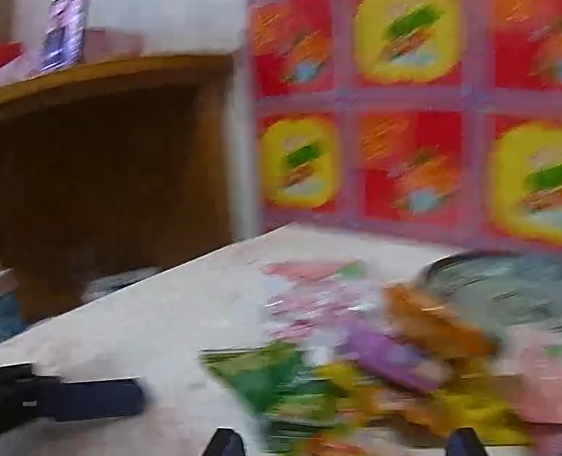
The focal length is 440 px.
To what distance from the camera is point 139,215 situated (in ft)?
2.38

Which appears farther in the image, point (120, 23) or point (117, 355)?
point (120, 23)

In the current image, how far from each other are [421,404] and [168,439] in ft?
0.39

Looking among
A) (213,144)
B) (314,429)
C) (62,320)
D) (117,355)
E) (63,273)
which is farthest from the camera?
(63,273)

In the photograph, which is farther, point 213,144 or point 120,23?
point 120,23

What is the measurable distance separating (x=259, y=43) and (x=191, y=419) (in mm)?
465

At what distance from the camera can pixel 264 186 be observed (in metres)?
0.59

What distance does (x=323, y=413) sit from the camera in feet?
0.55

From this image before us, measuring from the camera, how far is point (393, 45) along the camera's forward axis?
419 millimetres

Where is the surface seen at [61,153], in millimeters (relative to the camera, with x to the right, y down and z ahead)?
(-410, -156, 748)

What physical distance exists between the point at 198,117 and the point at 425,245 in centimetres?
33.6

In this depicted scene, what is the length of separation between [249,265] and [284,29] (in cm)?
29.3

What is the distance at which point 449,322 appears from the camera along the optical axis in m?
0.15

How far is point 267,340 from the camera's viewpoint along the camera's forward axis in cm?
27.3

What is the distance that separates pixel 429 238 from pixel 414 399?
298 millimetres

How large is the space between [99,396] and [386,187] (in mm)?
364

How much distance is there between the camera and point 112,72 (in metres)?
0.48

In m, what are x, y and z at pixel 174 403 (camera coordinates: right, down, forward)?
(-0.059, 0.089, 0.215)

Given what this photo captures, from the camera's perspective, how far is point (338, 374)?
0.636 feet

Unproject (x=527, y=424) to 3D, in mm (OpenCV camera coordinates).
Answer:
(95, 74, 139)

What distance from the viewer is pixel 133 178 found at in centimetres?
70.8

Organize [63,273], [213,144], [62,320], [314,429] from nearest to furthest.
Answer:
[314,429]
[62,320]
[213,144]
[63,273]

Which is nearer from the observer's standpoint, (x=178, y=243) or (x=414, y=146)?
(x=414, y=146)
